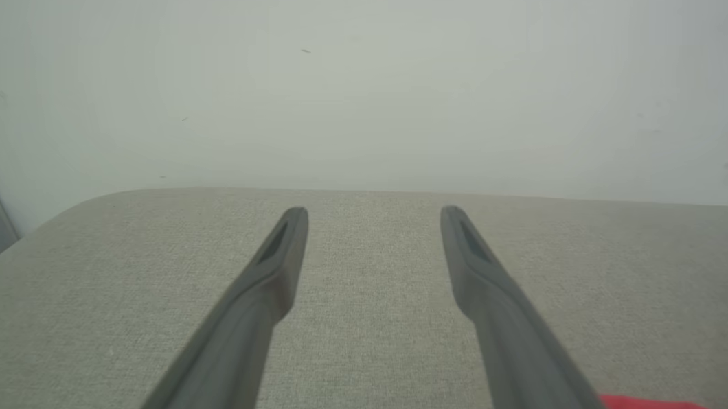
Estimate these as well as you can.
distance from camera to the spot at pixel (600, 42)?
0.505 meters.
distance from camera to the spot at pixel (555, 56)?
0.517 meters.
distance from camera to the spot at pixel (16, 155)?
0.626 meters.
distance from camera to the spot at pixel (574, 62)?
0.521 meters.
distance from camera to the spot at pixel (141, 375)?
0.221 meters.
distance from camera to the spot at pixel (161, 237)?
0.355 meters.
